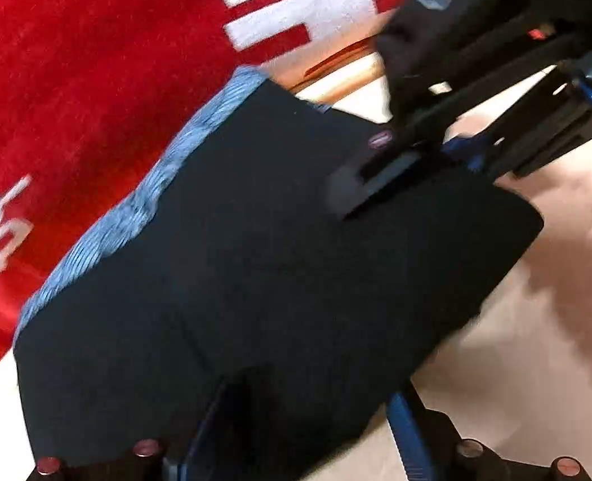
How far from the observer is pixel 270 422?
121mm

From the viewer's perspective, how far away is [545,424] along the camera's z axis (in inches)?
4.47

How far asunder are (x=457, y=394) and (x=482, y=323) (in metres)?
0.036

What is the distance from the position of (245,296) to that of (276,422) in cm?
5.2

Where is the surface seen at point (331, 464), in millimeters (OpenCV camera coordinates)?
(16, 100, 134)

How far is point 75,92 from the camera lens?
18.4cm

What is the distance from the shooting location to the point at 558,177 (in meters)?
0.168

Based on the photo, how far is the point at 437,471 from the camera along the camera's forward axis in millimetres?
61

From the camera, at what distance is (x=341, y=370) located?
0.125 m

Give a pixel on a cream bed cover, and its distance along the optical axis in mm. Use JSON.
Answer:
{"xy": [587, 334], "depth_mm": 126}

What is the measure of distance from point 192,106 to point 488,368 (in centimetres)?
25.0

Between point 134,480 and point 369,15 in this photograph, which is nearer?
point 134,480

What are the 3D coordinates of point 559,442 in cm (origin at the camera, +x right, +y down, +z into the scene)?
(12.4, 8.9, 10.7)

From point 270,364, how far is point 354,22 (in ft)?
0.806

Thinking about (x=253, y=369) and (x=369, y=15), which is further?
(x=369, y=15)

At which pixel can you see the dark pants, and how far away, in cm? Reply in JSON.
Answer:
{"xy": [260, 267], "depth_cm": 14.3}

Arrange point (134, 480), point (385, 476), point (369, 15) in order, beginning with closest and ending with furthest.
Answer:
point (134, 480) < point (385, 476) < point (369, 15)

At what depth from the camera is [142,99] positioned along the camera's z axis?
214 millimetres

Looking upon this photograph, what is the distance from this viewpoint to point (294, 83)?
0.259 m
